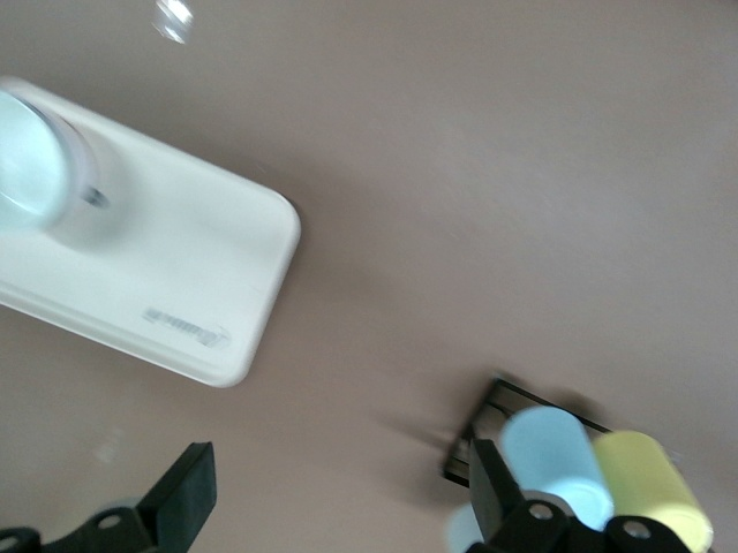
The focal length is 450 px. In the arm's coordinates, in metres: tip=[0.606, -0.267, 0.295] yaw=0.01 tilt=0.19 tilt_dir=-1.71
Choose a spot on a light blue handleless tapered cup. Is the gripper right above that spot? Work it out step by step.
Light blue handleless tapered cup: at (544, 442)
Spot straight below the gripper: (370, 263)
Offset right in the picture ≈ 0.150 m
Offset up in the picture ≈ -0.134 m
Picture right, in the arm's axes = (cos(yaw), sin(yaw)) = (cos(0.01), sin(0.01)) = (1.000, 0.010)
Picture up, in the arm's axes = (-sin(yaw), cos(yaw)) = (-0.010, 1.000)
Move = offset right · picture right + offset up · picture up = 0.150 · (1.000, 0.010) + (-0.134) · (-0.010, 1.000) = (0.151, -0.133) m
Goal = tip + move = (0.606, -0.267) + (0.151, -0.133) = (0.757, -0.400) m
Distance to move = √(0.151² + (-0.133)²) = 0.201 m
Lined up (within 0.02 m)? 0.201 ≥ 0.02, so no
